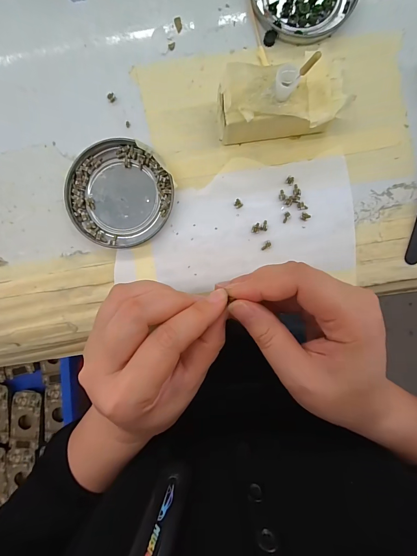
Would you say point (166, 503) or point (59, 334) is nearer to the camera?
point (166, 503)

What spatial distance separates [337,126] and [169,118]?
12.8 cm

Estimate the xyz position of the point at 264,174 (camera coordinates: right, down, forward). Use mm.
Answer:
(43, -79, 225)

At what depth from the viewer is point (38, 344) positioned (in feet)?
0.753

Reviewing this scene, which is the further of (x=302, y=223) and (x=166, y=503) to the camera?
(x=302, y=223)

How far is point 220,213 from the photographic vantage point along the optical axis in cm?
22.7

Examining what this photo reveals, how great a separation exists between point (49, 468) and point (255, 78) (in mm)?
335

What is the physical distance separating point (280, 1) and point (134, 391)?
28.9 centimetres

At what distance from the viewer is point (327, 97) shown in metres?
0.192

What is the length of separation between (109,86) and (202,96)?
73 mm

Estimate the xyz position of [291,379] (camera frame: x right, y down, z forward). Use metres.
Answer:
(0.047, 0.058, 0.167)

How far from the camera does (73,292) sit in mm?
226

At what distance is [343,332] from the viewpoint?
15.4 centimetres

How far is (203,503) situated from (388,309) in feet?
3.678

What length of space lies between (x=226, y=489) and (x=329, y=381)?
101 mm

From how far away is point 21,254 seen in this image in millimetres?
231

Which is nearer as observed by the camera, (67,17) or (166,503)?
(166,503)

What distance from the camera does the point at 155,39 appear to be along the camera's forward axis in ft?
0.743

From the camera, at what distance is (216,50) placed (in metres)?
0.227

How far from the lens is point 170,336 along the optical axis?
150mm

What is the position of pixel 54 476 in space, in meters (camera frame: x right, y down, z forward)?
(-0.124, 0.160, 0.238)
